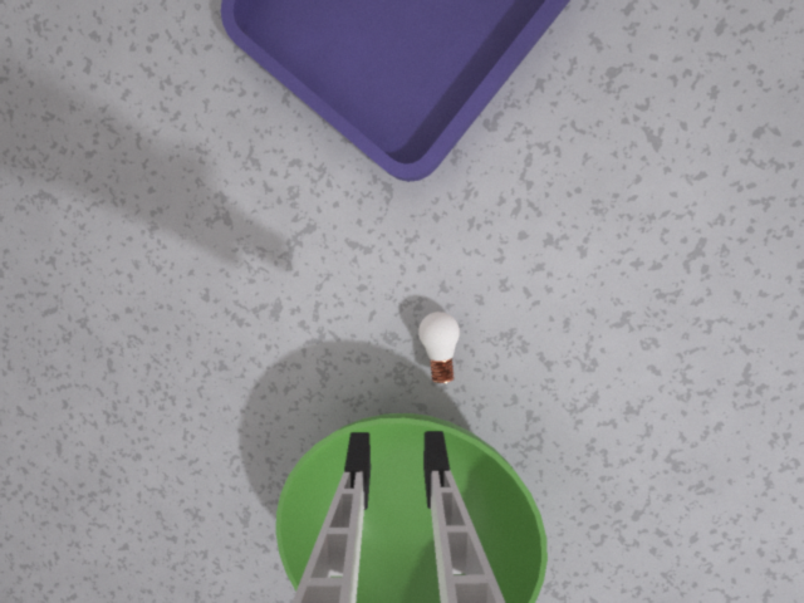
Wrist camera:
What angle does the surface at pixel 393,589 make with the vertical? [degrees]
36
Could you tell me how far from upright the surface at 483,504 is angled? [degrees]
54
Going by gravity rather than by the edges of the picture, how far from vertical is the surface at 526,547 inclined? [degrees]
23
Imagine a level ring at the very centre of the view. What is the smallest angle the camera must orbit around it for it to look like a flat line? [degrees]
78
